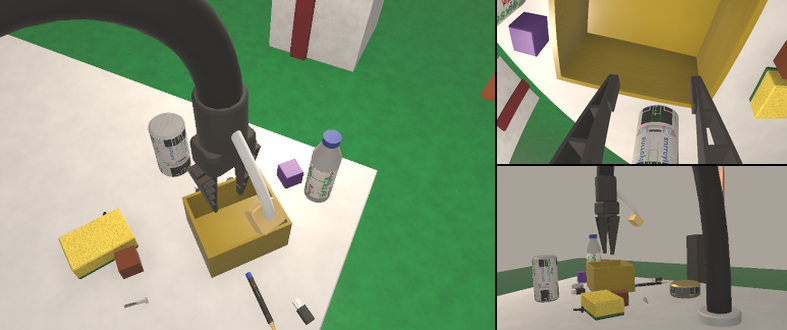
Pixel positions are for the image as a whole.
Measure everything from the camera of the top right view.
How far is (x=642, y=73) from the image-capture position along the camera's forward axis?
0.668 feet

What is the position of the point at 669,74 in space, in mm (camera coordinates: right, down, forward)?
(28, -8, 210)

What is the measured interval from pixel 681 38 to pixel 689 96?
71 mm

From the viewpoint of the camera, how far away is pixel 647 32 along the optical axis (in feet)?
0.73

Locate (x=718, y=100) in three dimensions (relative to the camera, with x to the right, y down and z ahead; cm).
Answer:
(11.7, 3.0, 29.6)

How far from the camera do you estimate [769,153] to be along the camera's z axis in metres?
0.42

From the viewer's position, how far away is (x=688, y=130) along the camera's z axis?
0.36 meters

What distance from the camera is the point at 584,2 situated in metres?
0.19

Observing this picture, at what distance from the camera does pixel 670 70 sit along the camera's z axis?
0.21 metres

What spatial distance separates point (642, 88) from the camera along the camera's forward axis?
19.1 centimetres

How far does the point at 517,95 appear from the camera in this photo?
131.5 cm
